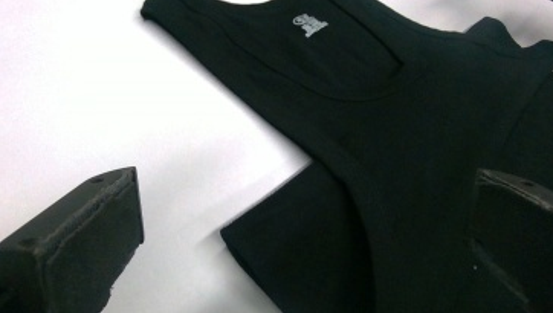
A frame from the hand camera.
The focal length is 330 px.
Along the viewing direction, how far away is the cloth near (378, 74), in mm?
The cloth near (378, 74) sits about 261 mm away.
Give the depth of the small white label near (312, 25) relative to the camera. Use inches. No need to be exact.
Roughly 11 in.
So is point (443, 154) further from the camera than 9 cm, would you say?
Yes.
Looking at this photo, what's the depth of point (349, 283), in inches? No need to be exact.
Estimated at 6 in.
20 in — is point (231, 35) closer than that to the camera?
Yes.
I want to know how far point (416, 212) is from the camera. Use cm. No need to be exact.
19 cm from the camera.
